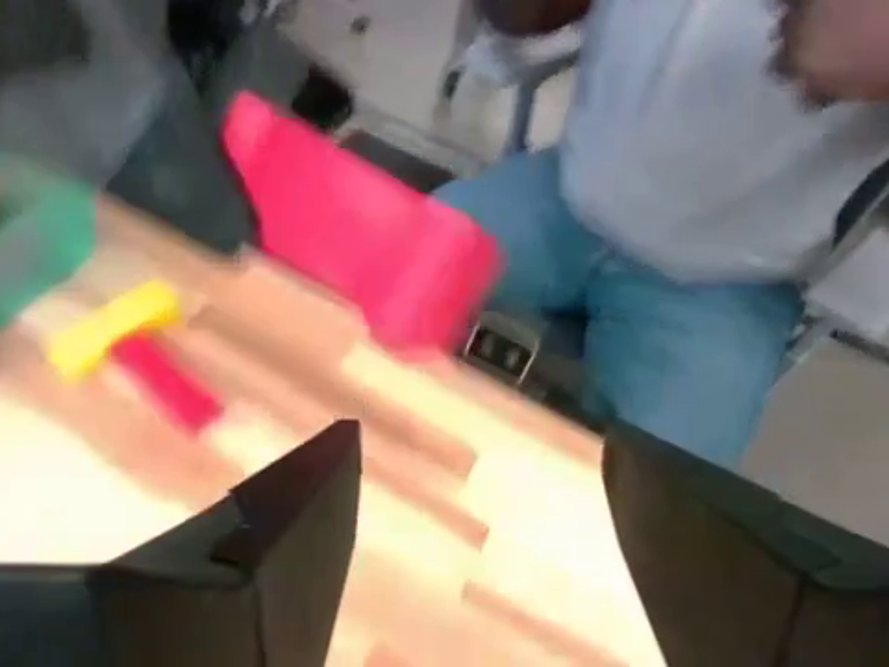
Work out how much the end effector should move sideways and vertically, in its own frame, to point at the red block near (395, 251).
Left by 1.7 cm, up by 3.0 cm
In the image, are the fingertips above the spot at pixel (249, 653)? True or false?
True
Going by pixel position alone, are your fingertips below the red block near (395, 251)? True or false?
True
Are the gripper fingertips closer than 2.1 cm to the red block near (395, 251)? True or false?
False
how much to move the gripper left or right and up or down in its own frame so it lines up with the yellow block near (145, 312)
Left by 19.2 cm, down by 5.8 cm
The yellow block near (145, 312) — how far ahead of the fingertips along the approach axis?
26.8 cm
